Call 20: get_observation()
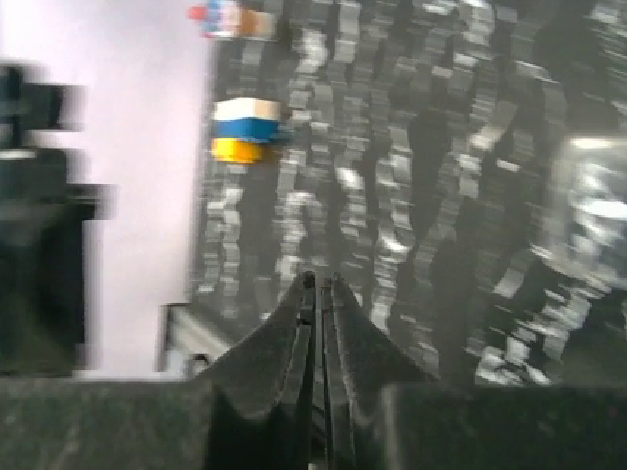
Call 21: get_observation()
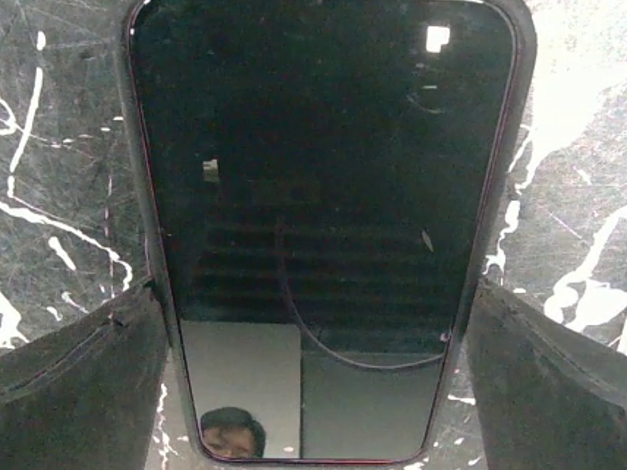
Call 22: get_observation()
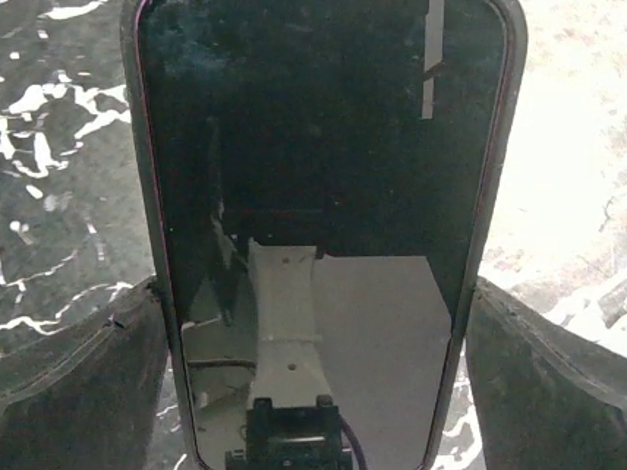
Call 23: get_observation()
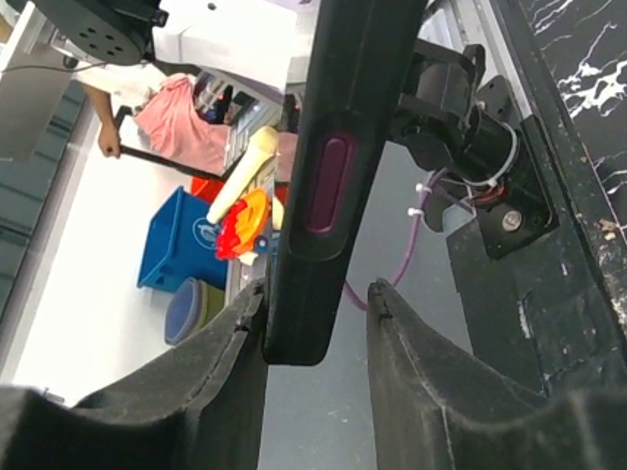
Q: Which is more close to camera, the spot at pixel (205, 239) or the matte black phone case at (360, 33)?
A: the matte black phone case at (360, 33)
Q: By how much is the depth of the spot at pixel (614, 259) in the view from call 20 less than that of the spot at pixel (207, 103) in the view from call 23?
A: 108.5 cm
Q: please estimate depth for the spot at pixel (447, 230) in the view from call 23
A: 57.0 cm
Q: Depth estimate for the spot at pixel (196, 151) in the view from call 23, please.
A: 144.6 cm
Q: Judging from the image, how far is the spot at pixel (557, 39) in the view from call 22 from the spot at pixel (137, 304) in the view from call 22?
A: 17.1 cm
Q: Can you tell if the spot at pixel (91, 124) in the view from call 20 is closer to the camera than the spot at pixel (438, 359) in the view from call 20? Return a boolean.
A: false
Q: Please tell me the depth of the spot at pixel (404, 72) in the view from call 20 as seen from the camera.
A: 42.7 cm
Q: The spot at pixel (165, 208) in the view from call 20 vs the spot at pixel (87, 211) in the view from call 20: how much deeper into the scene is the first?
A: 54.5 cm
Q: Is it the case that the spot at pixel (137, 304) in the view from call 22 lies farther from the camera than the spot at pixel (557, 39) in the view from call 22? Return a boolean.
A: false
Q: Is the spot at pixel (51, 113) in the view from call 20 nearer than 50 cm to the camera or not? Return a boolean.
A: true
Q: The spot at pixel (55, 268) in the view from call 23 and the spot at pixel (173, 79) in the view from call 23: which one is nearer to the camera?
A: the spot at pixel (173, 79) in the view from call 23
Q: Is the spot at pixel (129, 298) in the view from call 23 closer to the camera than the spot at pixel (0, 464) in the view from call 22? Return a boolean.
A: false
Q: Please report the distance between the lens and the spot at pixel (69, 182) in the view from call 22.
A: 22.8 cm
